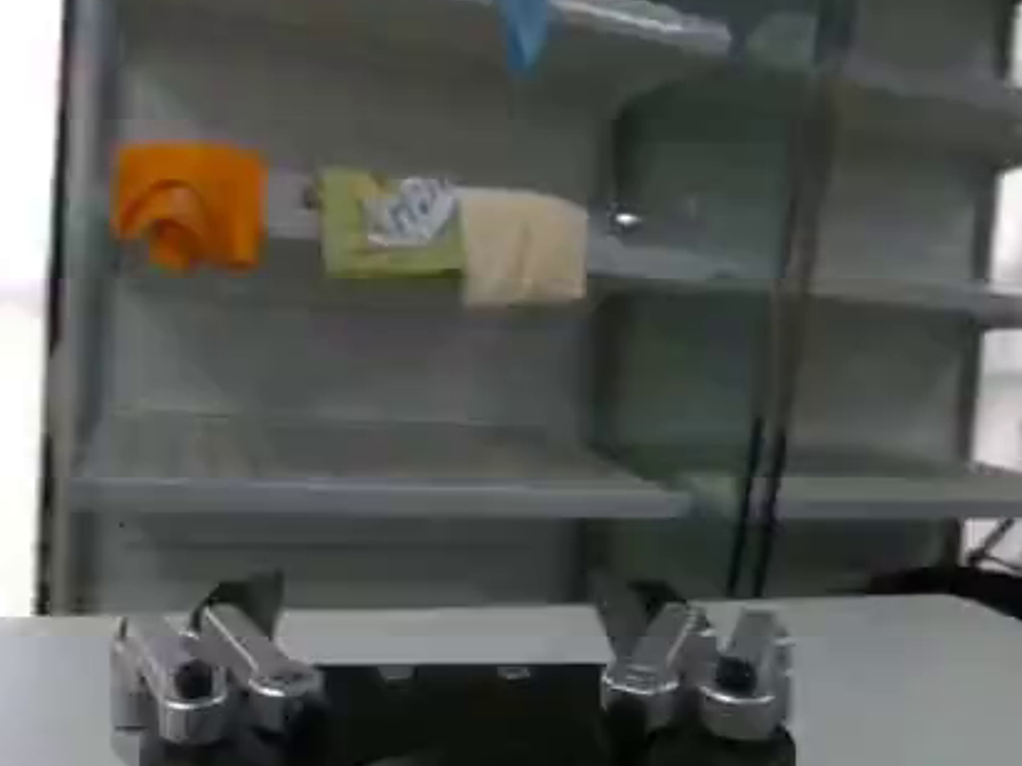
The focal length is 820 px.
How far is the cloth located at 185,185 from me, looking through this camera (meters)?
About 1.005 m.
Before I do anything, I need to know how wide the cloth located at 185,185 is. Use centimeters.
About 18.1 cm.
